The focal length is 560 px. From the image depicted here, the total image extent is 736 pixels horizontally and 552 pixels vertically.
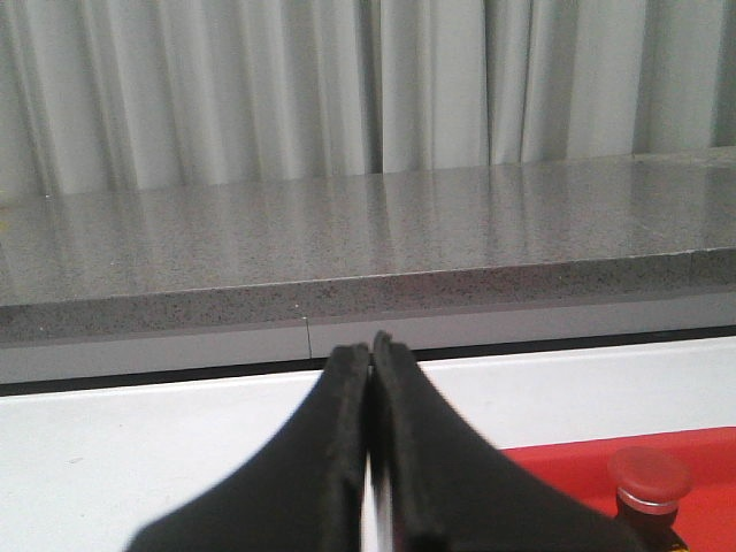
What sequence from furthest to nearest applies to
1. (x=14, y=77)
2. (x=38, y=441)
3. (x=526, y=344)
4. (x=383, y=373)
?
(x=14, y=77)
(x=526, y=344)
(x=38, y=441)
(x=383, y=373)

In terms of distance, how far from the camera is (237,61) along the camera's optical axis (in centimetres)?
101.6

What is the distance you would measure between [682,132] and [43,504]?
1.104 m

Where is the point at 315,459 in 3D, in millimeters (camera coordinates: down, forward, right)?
(28, 75, -7)

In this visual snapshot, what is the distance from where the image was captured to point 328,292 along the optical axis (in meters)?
0.551

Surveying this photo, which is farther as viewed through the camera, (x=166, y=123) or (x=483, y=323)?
(x=166, y=123)

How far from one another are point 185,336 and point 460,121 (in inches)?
26.22

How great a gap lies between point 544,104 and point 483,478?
105.6 cm

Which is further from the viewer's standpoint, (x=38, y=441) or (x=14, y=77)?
(x=14, y=77)

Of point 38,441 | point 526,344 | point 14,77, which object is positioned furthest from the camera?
point 14,77

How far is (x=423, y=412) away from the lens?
0.295 feet

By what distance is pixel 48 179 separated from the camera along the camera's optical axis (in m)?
1.085

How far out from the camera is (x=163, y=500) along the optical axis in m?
0.408

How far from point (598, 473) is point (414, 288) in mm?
234

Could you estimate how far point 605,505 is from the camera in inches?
14.54

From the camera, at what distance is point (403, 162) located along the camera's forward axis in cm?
106.0

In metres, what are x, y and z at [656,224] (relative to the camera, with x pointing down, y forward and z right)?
(-0.029, 0.638, 0.322)

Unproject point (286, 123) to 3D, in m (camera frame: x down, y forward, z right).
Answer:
(-0.229, 1.020, -0.148)

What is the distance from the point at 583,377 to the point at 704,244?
18.5 cm

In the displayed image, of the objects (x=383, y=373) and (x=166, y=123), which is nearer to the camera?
(x=383, y=373)

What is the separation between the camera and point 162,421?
505 millimetres

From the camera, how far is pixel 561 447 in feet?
1.263

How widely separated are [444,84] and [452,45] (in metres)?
0.066
